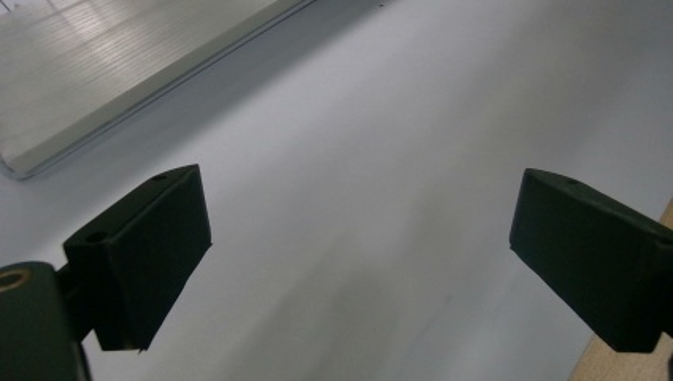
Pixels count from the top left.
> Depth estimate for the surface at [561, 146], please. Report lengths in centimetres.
17.0
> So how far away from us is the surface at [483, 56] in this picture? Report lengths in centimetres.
21.0
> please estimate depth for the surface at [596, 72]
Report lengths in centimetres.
19.7
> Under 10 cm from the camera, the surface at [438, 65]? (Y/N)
N
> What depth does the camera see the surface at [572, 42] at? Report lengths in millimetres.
213
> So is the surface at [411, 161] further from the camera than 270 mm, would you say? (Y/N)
N
